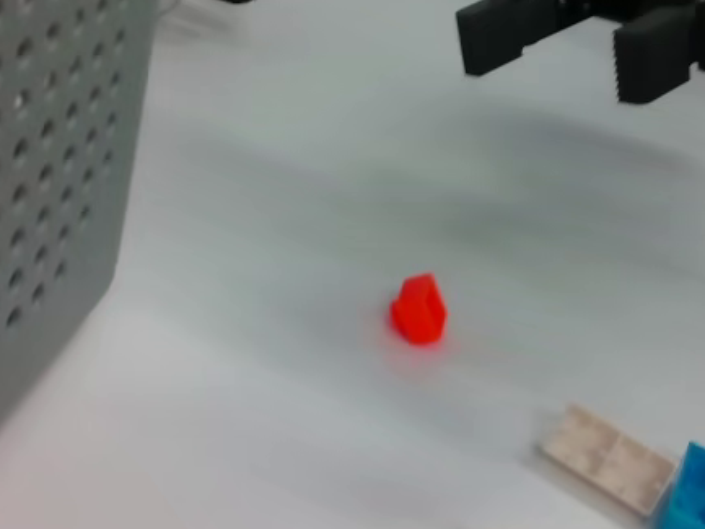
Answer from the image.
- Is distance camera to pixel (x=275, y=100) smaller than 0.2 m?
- No.
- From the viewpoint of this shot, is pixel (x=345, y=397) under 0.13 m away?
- No.
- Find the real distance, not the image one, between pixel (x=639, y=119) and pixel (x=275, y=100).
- Around 0.193 m.
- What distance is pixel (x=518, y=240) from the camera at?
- Around 0.373 m.
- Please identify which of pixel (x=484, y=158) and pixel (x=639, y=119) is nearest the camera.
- Pixel (x=484, y=158).
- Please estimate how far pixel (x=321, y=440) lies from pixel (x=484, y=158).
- Around 0.198 m.
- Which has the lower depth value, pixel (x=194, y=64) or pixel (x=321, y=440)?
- Pixel (x=321, y=440).
